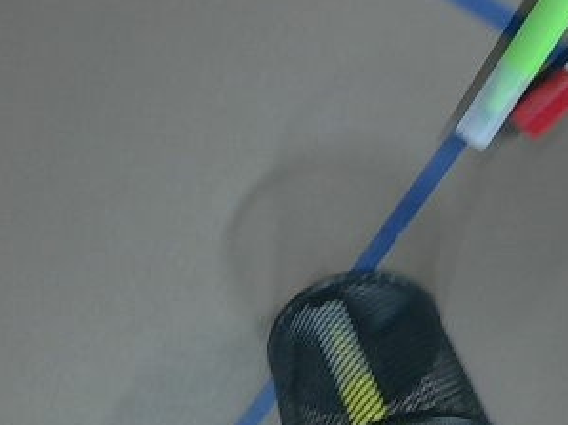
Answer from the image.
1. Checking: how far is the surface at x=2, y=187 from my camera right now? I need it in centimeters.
Its depth is about 34.9 centimeters.
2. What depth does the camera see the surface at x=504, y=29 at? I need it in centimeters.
That's 34.3 centimeters.
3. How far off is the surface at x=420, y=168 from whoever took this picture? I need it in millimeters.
I'd say 370 millimeters.
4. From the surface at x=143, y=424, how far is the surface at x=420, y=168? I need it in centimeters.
My estimate is 17.4 centimeters.
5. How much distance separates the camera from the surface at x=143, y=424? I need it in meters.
The depth is 0.418 meters.
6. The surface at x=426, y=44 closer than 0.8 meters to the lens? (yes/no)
Yes
